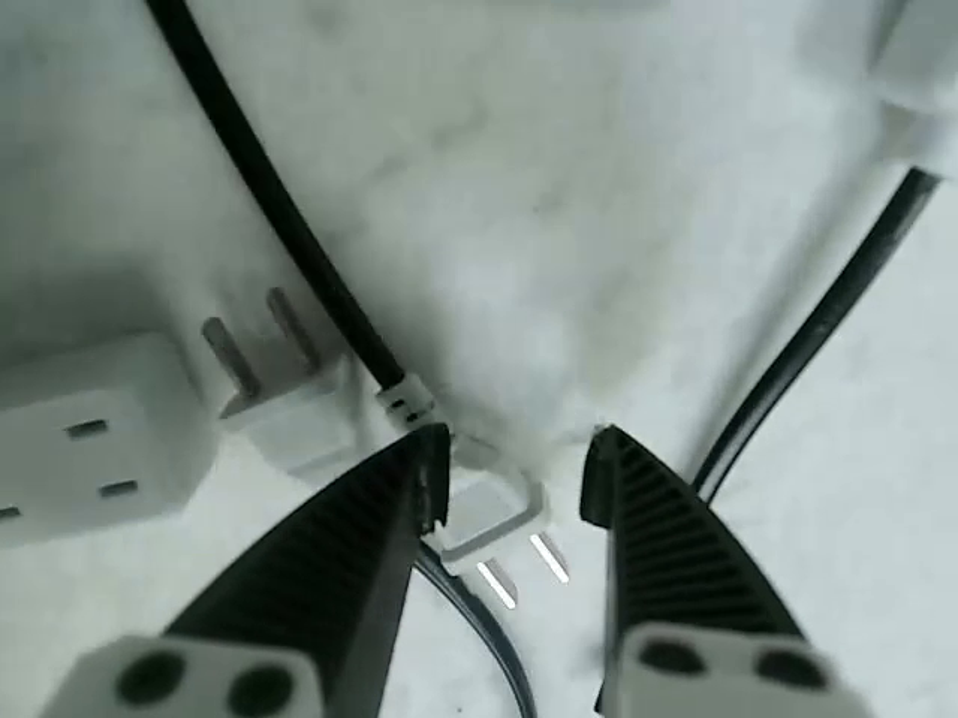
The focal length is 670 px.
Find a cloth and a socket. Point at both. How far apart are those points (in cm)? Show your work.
Cloth: pixel (629, 180), depth ≈ 11.5 cm
Socket: pixel (90, 440), depth ≈ 11.2 cm
Gap across the image ≈ 10.0 cm
Depth gap = 11.5 − 11.2 = 0.3 cm
Straight-line distance = √(gap across the image² + depth gap²) = √(10.0² + 0.3²) = 10.0 cm
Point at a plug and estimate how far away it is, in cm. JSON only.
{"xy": [487, 513], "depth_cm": 12.8}
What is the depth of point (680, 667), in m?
0.073
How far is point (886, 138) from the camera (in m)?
0.113
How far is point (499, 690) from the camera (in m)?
0.162
